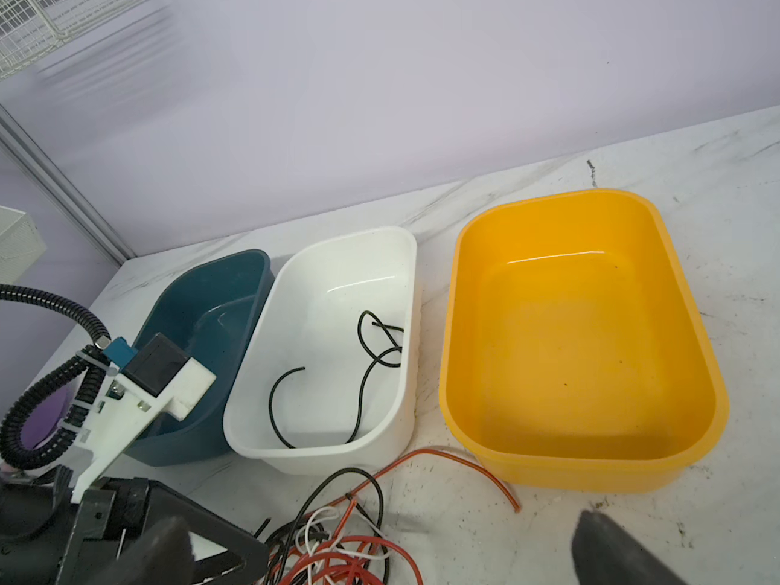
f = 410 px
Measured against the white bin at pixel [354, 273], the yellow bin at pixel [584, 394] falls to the right in the image.
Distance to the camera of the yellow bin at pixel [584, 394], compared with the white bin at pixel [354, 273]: closer.
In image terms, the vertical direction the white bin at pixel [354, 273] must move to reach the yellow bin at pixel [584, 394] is down.
